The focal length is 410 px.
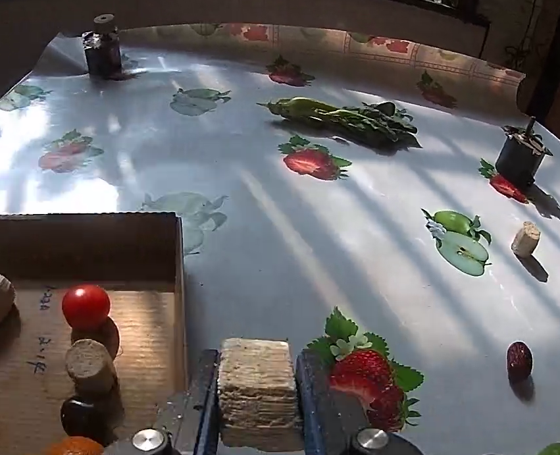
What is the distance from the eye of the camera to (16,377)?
200 millimetres

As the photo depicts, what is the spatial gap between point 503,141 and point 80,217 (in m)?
0.617

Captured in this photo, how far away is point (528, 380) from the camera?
253mm

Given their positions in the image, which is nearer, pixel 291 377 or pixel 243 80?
pixel 291 377

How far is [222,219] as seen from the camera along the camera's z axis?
13.45 inches

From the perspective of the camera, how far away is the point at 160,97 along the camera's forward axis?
0.519m

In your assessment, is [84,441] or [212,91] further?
[212,91]

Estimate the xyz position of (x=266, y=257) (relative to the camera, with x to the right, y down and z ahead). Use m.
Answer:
(-0.010, 0.023, 0.315)

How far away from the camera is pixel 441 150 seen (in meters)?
0.508

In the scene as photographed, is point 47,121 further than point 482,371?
Yes

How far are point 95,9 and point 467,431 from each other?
137.6 cm

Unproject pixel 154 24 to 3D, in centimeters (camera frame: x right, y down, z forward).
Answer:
(-38.9, -65.4, 112.9)

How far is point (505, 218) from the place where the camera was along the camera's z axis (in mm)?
411

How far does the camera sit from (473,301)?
30.8 centimetres

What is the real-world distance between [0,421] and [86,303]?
9.5cm

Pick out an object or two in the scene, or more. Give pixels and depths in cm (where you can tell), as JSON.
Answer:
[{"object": "shallow brown cardboard box", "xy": [178, 272]}, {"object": "orange fruit", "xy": [72, 451], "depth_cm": 15.2}, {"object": "beige cylinder", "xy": [91, 367], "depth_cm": 19.8}, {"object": "glossy white table", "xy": [262, 232], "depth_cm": 33.5}, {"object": "small dark jar", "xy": [102, 45], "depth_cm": 54.0}, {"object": "red cherry tomato", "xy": [87, 306], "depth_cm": 22.6}]

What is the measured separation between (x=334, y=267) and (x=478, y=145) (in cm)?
37.6

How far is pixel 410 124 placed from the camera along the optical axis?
50.7cm
